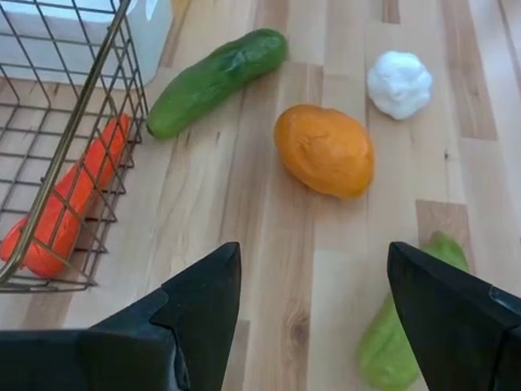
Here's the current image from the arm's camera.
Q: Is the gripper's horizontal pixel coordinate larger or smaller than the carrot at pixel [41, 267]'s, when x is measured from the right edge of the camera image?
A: smaller
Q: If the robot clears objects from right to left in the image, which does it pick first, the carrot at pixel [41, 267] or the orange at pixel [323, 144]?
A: the orange
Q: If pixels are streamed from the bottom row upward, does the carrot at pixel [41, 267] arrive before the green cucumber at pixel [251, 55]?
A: yes
